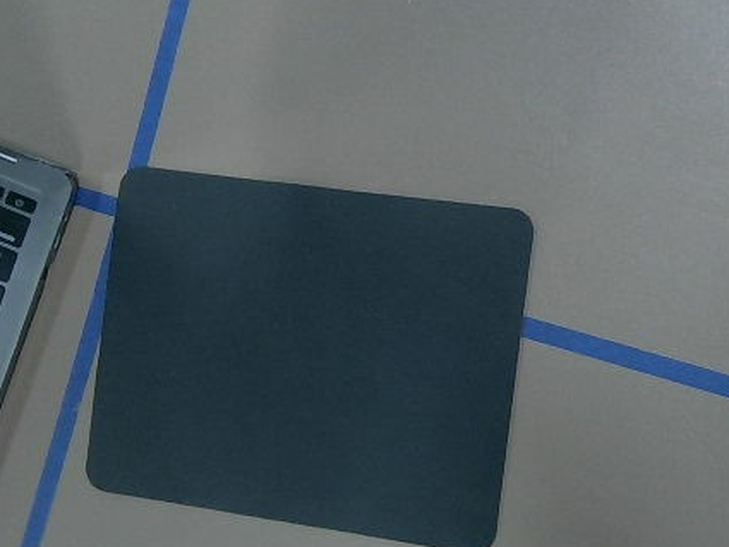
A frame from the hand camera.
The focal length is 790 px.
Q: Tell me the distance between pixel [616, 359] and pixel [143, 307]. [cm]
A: approximately 23.6 centimetres
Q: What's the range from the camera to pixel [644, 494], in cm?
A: approximately 35.6 centimetres
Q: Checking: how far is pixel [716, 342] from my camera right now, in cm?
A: approximately 35.1 centimetres
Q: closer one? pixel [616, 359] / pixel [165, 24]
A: pixel [616, 359]
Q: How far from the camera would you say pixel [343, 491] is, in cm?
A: approximately 38.6 centimetres
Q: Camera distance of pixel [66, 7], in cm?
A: approximately 42.7 centimetres
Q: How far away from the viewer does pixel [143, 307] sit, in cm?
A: approximately 41.2 centimetres
